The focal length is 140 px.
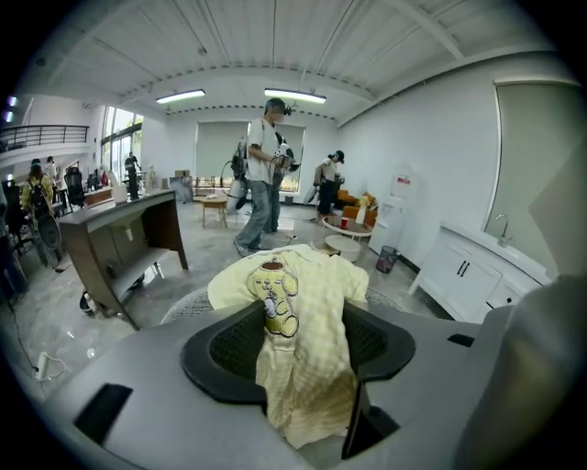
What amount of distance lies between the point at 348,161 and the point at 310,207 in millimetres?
1762

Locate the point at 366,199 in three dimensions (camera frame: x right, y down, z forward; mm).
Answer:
(813, -413, 1519)

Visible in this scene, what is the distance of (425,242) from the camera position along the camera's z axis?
1.386 m

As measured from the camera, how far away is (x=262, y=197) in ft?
4.345

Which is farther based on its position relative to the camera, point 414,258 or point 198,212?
point 198,212

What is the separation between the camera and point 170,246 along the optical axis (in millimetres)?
988

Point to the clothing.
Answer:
[302,312]

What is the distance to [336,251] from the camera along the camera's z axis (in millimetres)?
1498

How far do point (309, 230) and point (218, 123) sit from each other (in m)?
4.043

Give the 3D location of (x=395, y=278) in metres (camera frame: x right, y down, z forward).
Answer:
(1.133, 0.510, 1.372)

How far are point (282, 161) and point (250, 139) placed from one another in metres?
0.373

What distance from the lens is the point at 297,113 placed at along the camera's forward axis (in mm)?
3292

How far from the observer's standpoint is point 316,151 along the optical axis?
12.672ft

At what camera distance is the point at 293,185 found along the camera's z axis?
14.040ft

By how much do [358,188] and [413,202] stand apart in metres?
1.492

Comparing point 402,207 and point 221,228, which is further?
point 221,228

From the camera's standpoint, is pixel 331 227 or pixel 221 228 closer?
pixel 331 227

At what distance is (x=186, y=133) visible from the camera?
290.3cm
